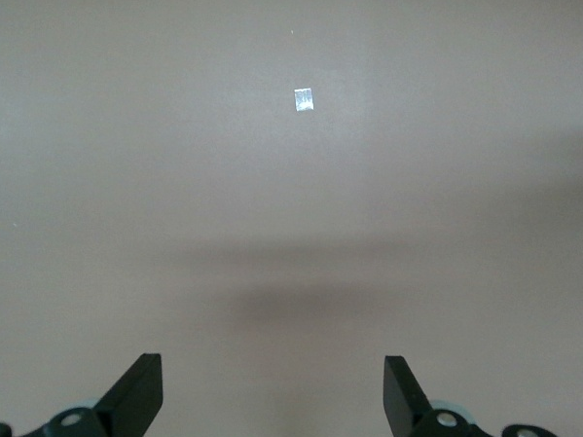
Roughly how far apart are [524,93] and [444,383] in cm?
44.6

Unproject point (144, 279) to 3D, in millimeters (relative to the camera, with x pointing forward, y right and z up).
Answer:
(576, -223, -93)

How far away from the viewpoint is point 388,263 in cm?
55.9

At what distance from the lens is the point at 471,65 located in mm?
514

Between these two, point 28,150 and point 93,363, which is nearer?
point 28,150

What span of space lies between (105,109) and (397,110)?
414mm

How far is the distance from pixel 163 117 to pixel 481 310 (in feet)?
1.803

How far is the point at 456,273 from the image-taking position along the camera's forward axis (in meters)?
0.558

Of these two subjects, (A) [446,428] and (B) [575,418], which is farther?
(B) [575,418]

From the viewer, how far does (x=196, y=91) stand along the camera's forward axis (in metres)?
0.531

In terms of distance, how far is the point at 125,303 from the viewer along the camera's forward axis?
0.582 m

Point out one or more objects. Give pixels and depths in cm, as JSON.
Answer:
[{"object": "small pale tag", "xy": [304, 99], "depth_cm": 52.8}]

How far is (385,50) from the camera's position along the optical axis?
0.514m

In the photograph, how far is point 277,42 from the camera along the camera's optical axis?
1.696ft

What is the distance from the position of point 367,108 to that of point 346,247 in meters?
0.201

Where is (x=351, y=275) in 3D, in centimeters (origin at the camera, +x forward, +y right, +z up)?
(56.4, 9.0, -8.6)

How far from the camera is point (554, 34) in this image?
504 millimetres

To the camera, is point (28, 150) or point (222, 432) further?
point (222, 432)
